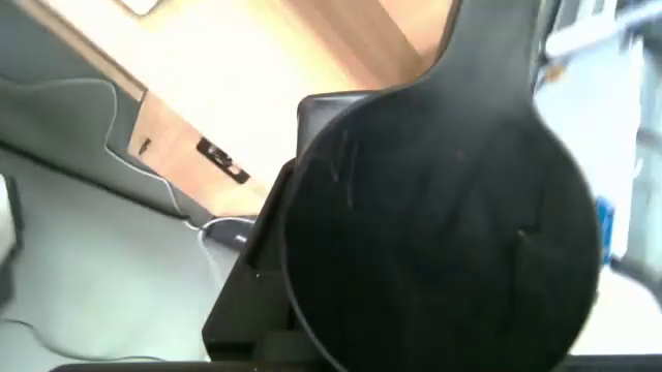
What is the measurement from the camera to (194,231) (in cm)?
113.5

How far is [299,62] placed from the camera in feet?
1.786

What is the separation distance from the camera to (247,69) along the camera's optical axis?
49.5 cm

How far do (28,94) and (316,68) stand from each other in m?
0.768

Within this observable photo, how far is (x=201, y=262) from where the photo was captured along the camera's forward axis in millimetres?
1139

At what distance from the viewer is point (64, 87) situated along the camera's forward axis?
85.8 cm

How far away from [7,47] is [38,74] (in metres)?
0.079

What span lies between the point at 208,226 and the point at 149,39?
81.7cm

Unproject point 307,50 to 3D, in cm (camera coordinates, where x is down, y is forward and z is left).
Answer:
(-22.1, 55.3, 3.9)

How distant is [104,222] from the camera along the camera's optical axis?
3.296 feet

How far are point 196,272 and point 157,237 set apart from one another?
0.172m

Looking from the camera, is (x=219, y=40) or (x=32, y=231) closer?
(x=219, y=40)

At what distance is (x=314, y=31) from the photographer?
22.10 inches

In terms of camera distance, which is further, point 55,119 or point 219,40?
point 55,119

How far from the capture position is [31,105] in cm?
82.4

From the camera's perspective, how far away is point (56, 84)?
0.849 meters

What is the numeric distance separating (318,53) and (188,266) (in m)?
0.873

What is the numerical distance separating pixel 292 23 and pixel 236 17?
9.2 cm

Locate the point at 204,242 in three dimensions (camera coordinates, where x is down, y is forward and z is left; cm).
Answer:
(20.1, 114.9, 43.5)

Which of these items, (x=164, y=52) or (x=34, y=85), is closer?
(x=164, y=52)

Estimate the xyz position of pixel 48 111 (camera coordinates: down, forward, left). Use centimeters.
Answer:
(-18.4, 84.1, 71.7)
